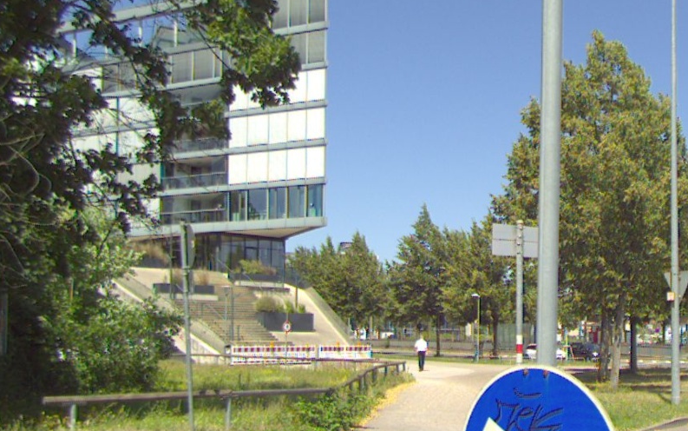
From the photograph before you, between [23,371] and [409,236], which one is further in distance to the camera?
[409,236]

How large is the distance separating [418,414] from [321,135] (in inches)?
2095

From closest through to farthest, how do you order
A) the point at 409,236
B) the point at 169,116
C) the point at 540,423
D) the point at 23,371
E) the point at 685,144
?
the point at 540,423 < the point at 169,116 < the point at 23,371 < the point at 685,144 < the point at 409,236

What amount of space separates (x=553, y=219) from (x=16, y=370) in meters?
15.3

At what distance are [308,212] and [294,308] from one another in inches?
457

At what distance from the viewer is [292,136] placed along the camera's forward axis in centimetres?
6926

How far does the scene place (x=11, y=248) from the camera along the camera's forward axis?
14.6m

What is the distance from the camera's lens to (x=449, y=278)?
240 feet

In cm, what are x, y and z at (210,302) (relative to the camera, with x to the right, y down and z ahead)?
(-858, 561, 5784)

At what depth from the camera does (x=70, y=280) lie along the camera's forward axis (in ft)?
98.7

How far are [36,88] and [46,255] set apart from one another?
3096 millimetres

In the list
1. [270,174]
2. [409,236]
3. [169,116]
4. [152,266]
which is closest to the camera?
[169,116]

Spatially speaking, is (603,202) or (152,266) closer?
(603,202)

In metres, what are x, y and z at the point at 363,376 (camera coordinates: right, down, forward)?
(0.55, 4.09, 22.53)

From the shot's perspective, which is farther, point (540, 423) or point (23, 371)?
point (23, 371)

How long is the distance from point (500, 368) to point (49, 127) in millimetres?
14118

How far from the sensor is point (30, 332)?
26053 millimetres

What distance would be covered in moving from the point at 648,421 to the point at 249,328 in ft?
117

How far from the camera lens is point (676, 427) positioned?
13.5 metres

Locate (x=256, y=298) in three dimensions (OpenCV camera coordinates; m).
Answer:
(-5.49, 5.24, 56.51)

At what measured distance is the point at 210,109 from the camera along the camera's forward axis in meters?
16.2

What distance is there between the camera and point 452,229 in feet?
250

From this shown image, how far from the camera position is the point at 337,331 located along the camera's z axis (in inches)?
2308
